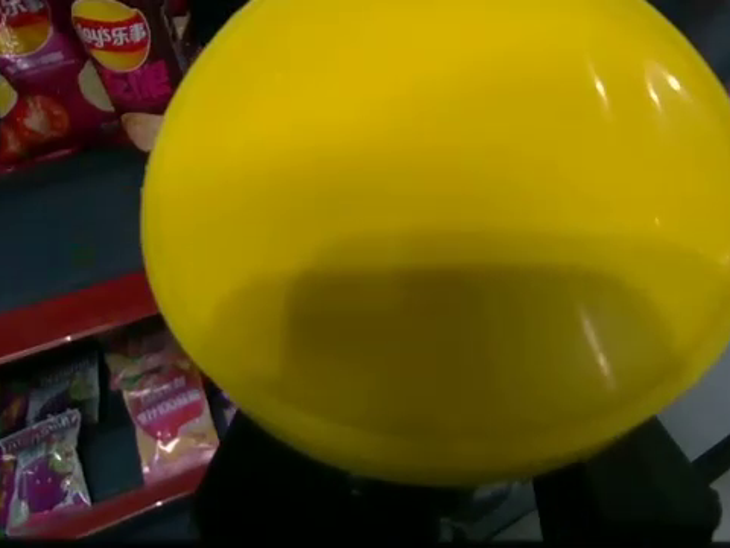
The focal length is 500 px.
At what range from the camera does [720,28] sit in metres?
0.626

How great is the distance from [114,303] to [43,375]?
1.707ft

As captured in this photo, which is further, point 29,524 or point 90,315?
point 29,524

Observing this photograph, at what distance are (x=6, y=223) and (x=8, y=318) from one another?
0.381ft

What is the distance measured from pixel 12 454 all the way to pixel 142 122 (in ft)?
1.890

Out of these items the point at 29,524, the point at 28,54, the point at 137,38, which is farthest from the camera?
the point at 29,524

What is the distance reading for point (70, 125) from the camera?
49.1 centimetres

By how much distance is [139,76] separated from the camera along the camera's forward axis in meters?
0.367

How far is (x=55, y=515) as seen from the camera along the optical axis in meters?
0.673

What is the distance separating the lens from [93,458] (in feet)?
2.379

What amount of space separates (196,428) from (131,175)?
1.308 feet

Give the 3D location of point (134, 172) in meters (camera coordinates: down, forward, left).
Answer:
(-0.098, 0.495, 0.223)

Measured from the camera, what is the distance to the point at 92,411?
0.757 meters

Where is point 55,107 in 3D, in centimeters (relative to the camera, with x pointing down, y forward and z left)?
(-15.5, 47.8, 28.8)

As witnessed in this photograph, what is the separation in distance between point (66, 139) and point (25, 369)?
48.8cm

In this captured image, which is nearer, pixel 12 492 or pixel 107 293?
pixel 107 293

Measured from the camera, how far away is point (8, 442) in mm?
718

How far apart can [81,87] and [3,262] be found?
0.575 feet

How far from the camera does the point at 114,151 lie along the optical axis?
1.700 ft

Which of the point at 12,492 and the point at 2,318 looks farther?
the point at 12,492

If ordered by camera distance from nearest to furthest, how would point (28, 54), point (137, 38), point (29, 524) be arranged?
point (137, 38), point (28, 54), point (29, 524)

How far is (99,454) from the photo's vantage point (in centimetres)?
72.9

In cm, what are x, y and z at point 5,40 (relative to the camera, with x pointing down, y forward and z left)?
(-20.2, 44.5, 31.0)
